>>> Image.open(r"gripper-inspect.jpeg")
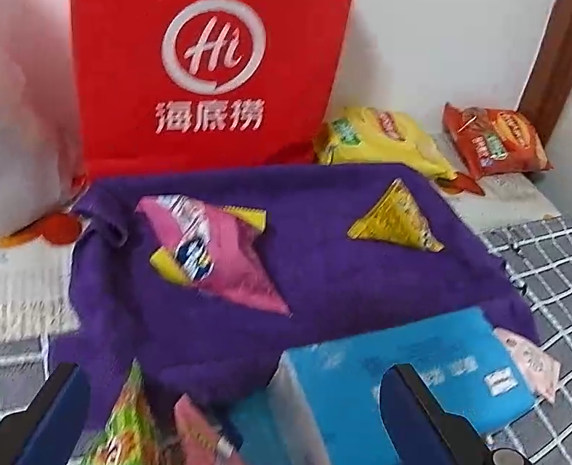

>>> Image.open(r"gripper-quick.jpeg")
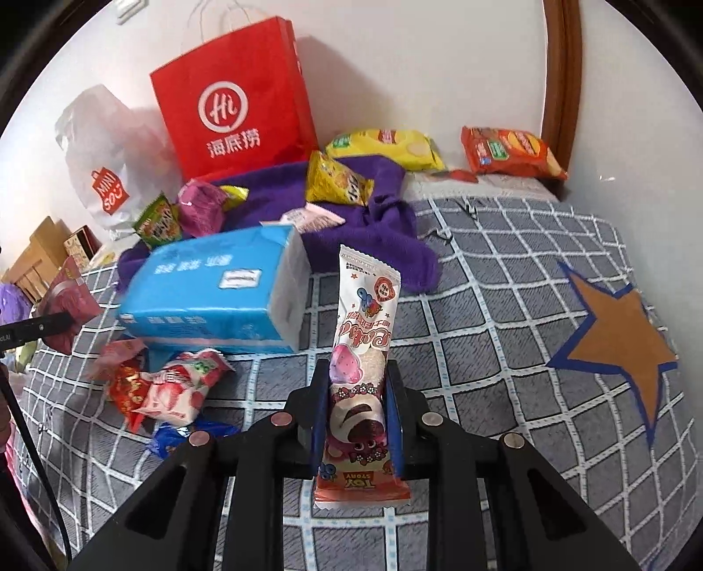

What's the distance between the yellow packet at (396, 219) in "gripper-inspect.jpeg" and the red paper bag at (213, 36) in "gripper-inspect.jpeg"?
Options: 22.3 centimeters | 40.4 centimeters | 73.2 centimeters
22.3 centimeters
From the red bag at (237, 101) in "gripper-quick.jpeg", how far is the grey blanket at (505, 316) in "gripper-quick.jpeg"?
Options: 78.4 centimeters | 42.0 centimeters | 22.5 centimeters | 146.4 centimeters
42.0 centimeters
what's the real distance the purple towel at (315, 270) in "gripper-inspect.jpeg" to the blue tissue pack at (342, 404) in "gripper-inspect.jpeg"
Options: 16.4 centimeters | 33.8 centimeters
16.4 centimeters
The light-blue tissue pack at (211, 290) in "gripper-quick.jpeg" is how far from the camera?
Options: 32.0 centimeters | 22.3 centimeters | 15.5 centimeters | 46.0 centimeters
15.5 centimeters
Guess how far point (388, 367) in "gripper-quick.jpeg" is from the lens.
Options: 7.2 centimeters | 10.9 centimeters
10.9 centimeters
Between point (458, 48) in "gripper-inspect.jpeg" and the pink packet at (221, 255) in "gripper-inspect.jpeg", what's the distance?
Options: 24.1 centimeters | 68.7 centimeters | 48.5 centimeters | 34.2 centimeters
48.5 centimeters
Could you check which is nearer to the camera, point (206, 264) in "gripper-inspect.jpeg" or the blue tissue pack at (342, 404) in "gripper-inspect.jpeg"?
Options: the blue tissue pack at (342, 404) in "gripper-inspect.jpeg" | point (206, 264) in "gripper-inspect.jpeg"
the blue tissue pack at (342, 404) in "gripper-inspect.jpeg"
